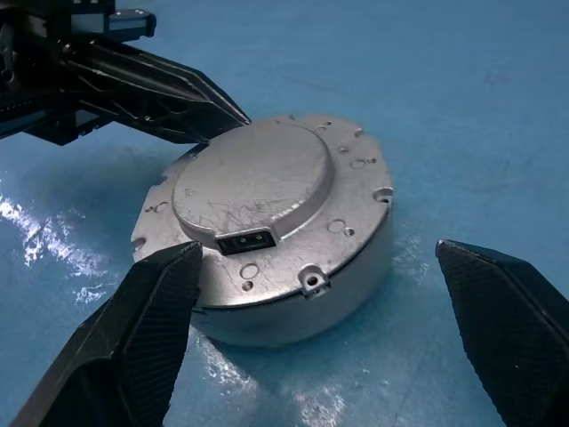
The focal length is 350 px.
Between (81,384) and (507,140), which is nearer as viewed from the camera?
(81,384)

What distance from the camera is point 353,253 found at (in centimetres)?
9.9

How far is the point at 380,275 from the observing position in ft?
0.396

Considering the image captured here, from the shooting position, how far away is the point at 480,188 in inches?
6.13

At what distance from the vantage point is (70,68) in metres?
0.133

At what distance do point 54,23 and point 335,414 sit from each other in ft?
0.551

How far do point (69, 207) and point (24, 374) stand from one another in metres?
0.102

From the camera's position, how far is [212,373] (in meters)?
0.129

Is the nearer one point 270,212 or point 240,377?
point 270,212

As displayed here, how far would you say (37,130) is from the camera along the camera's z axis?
0.140 meters

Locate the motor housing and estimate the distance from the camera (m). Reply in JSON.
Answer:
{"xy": [293, 303], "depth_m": 0.100}

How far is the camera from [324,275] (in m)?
0.097

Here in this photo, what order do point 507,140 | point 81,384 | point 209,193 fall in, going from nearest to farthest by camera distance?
point 81,384 → point 209,193 → point 507,140

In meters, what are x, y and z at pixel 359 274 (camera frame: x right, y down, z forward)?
(0.024, 0.018, 0.106)

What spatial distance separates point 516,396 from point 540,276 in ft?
0.078

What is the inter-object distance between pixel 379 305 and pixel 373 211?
0.142 ft

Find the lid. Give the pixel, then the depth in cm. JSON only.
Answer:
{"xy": [259, 182], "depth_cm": 11.5}

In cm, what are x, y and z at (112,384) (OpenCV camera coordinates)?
(-2.7, 2.8, 5.7)

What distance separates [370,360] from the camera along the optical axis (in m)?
0.120
